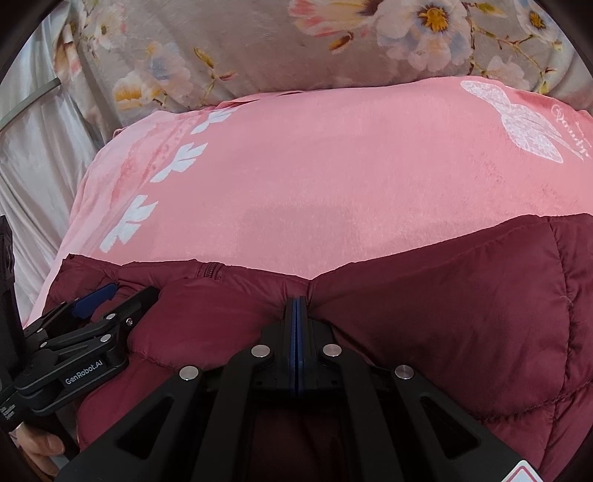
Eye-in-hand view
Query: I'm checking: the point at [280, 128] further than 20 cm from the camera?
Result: Yes.
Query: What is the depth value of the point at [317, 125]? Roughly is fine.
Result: 28 cm.
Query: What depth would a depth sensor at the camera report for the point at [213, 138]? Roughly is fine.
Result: 36 cm.
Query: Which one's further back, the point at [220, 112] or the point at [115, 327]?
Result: The point at [220, 112].
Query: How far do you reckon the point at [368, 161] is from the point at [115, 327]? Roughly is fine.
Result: 24 cm.
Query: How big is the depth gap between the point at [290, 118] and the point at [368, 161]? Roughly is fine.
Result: 11 cm.
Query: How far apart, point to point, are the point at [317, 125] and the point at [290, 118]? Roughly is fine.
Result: 6 cm.
